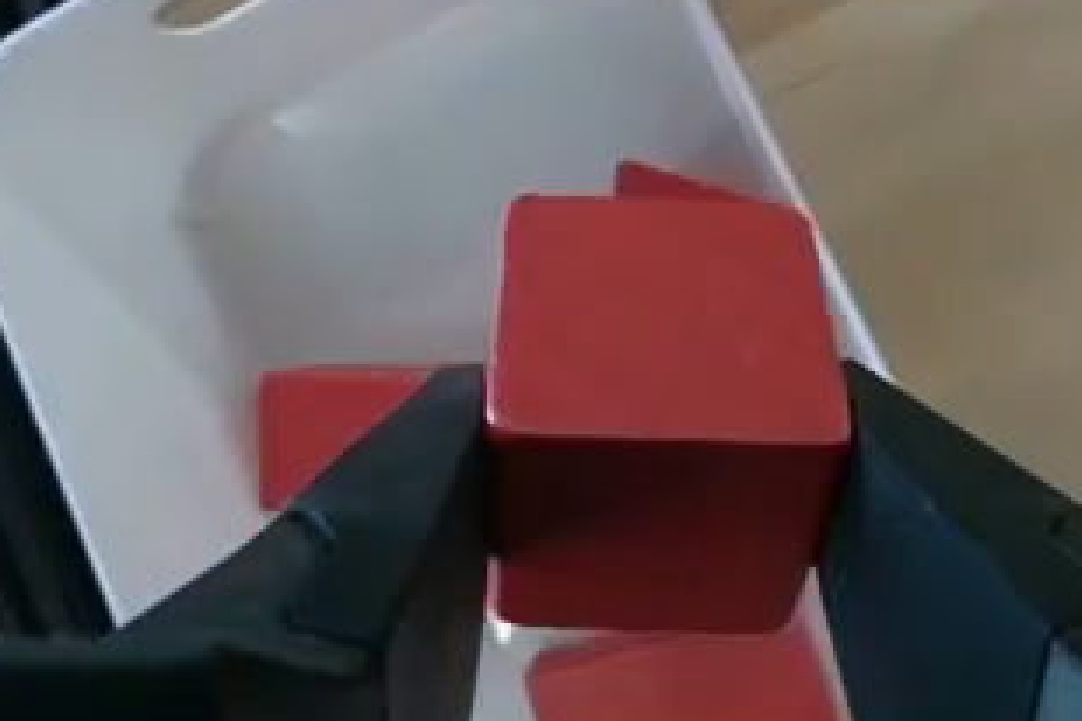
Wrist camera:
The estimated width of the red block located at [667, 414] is 3 cm.
